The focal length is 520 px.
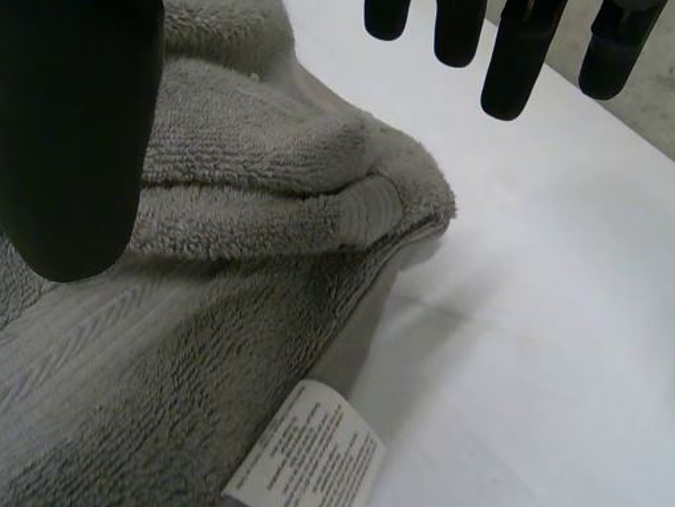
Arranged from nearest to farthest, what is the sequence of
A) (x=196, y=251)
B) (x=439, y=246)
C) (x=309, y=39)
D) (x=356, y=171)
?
(x=196, y=251)
(x=356, y=171)
(x=439, y=246)
(x=309, y=39)

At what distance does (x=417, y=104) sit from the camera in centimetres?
39.1

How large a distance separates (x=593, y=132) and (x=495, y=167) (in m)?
0.228

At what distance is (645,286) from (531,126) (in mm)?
182

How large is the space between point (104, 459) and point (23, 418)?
0.96 inches

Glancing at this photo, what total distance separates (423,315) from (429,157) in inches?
3.31

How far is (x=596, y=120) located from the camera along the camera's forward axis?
55.4 centimetres

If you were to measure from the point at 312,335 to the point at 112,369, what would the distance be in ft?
0.231

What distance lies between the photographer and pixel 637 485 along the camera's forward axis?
223 mm

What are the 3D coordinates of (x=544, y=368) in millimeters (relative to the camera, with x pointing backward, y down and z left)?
(-248, 55, -100)

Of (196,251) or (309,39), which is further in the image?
(309,39)

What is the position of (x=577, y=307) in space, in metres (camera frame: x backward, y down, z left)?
(-0.292, 0.031, -0.137)

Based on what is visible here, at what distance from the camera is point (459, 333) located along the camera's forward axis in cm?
24.1

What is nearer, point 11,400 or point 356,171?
point 11,400

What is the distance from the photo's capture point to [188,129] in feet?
0.643

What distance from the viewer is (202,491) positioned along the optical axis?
0.149m

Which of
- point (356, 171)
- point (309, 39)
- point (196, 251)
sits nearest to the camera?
point (196, 251)

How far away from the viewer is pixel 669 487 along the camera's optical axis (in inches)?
9.03

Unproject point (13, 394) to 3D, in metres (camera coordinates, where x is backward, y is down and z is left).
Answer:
(-0.148, 0.039, 0.089)

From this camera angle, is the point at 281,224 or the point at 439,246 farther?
the point at 439,246

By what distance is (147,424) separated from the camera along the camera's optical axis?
154 millimetres

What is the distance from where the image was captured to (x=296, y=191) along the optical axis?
8.05 inches

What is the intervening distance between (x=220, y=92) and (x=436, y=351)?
14.4 cm
